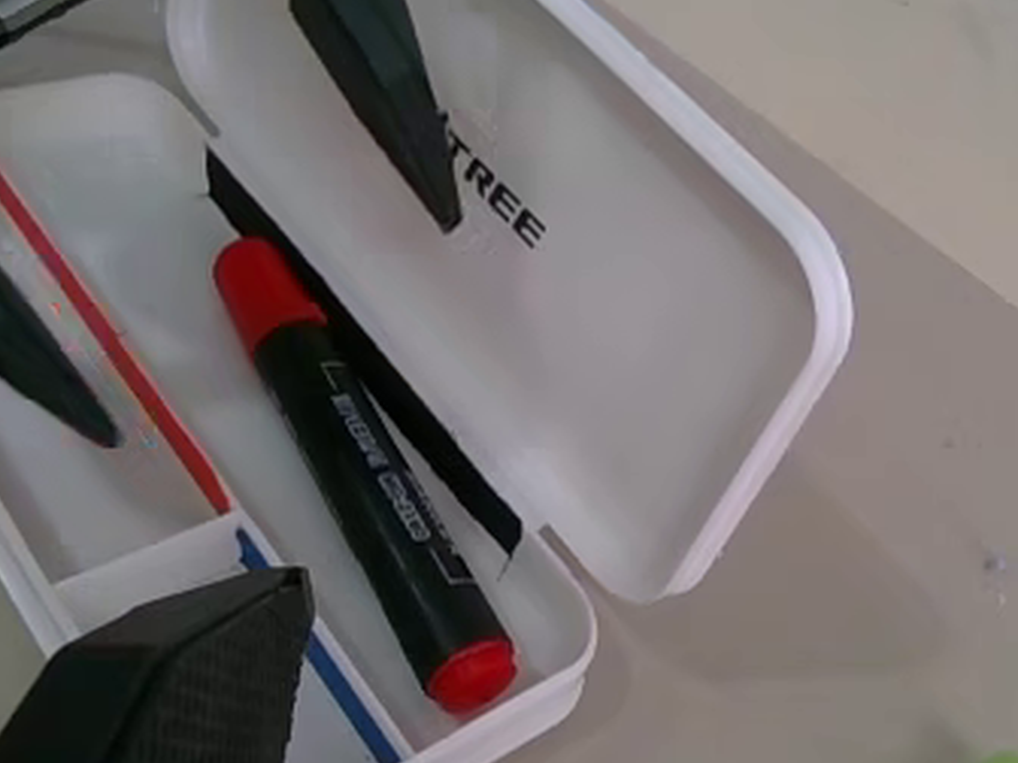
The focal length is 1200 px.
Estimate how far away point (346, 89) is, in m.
0.22
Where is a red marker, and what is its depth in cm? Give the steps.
Pixel: (365, 467)
Edge pixels: (323, 494), (398, 455)
Apparent span = sqrt((398 - 323)**2 + (494 - 455)**2) = 85 px
True span ~ 1.6 cm
Distance from the camera = focal length * true span / apparent span = 1200 * 1.6 / 85 = 22.6 cm
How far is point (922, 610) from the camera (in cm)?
25.8
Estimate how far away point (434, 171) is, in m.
0.22
